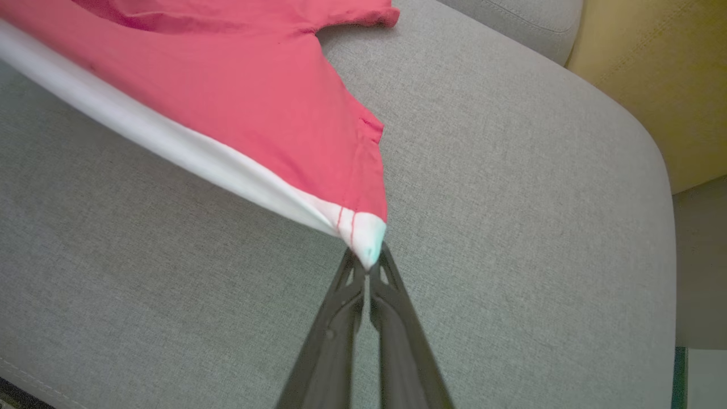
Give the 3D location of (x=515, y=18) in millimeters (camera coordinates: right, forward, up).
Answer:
(240, 430, 330)

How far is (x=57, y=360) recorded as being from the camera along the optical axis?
0.162 meters

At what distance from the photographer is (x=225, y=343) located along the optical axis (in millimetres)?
179

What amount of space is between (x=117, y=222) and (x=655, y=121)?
65.9 cm

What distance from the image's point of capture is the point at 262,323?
185mm

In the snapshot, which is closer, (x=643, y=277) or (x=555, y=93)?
(x=643, y=277)

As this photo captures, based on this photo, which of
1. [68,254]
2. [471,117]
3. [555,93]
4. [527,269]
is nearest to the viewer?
[68,254]

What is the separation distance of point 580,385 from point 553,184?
6.95 inches

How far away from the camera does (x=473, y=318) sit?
0.693 feet

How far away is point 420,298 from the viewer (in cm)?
20.7

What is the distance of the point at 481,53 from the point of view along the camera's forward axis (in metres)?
0.311

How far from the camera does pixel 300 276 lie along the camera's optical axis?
0.641 ft

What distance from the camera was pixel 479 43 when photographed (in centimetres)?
31.7

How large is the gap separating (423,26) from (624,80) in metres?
0.319

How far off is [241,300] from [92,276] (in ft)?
0.311

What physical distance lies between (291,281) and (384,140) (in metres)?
0.138

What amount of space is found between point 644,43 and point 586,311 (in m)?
0.379

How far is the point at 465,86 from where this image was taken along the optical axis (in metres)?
0.286

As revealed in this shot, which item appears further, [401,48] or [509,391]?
[401,48]

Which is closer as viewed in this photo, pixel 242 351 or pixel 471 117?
pixel 242 351

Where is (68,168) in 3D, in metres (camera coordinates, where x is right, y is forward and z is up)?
(-0.205, 0.185, 0.040)

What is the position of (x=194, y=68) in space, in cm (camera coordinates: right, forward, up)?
(-11.8, 19.1, 11.1)

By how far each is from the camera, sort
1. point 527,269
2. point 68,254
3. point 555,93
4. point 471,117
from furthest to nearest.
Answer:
point 555,93
point 471,117
point 527,269
point 68,254
